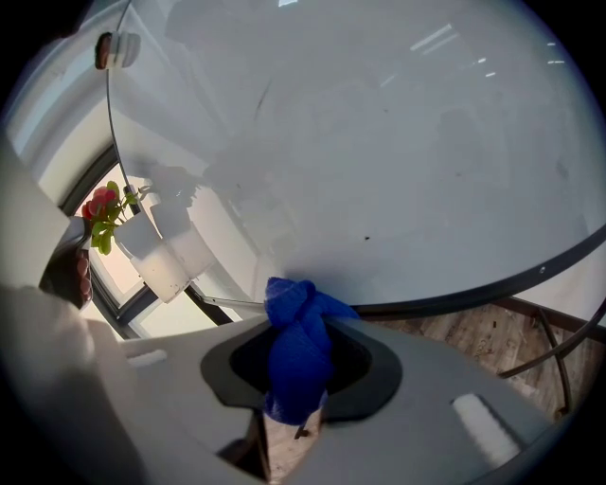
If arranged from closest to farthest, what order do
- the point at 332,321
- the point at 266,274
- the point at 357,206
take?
the point at 357,206 < the point at 332,321 < the point at 266,274

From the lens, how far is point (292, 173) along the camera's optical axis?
2.67 inches

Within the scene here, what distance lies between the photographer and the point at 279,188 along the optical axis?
75 mm

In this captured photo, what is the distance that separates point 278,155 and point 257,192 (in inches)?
1.06

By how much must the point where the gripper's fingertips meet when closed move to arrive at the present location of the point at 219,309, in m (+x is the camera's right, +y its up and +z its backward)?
(-0.214, -0.126, -0.222)

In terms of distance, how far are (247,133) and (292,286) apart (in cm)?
9.9

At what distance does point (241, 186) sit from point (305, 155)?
48mm

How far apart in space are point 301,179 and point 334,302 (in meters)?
0.09

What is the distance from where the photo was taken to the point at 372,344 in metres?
0.06

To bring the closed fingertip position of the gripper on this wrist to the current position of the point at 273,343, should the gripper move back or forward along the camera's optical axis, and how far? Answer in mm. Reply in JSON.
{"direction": "back", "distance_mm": 26}

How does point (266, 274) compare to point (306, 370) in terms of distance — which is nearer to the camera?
point (306, 370)

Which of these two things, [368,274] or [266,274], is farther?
[266,274]

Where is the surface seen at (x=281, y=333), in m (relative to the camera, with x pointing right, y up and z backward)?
(-0.013, -0.059, -0.082)

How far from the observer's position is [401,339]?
0.191ft

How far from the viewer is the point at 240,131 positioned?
67mm

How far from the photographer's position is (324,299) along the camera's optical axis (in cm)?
9.9

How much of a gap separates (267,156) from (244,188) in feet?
0.09

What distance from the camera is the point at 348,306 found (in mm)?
102

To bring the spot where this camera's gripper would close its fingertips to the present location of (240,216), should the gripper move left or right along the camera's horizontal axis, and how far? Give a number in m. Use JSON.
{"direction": "left", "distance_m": 0.038}

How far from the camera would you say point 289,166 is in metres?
0.07

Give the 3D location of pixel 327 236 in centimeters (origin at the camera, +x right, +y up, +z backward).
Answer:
(1.3, 0.3, -7.6)

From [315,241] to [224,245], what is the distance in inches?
3.85

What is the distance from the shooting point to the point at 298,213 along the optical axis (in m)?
0.08

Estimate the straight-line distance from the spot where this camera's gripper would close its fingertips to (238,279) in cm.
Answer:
8.2

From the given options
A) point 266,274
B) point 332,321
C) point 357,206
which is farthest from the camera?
point 266,274

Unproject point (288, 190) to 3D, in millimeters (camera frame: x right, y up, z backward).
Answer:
(-8, 27, -73)
